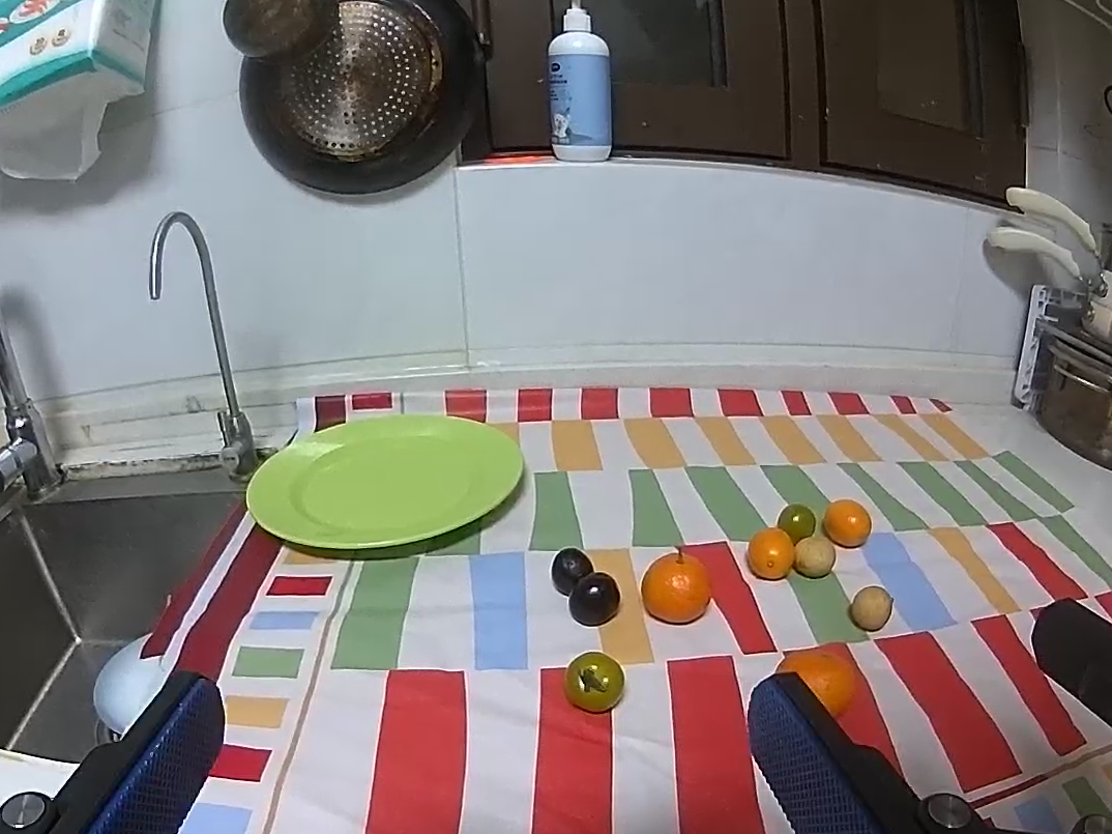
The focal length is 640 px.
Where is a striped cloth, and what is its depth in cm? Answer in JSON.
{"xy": [597, 767], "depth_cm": 26.8}
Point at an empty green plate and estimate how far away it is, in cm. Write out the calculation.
Pixel: (387, 479)
Edges: (245, 497), (524, 464)
Size in pixels = √((524 - 245)² + (497 - 464)²) = 281 px
True size ≈ 22.0 cm
Depth = focal length × true size / size in pixels = 640 × 22.0 / 281 = 50.1 cm
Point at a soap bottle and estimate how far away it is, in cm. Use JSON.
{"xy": [579, 83], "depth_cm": 50.7}
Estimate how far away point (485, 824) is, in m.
0.245
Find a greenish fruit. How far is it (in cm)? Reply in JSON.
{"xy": [594, 681], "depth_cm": 28.8}
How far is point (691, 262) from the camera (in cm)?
58.8
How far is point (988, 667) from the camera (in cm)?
27.7
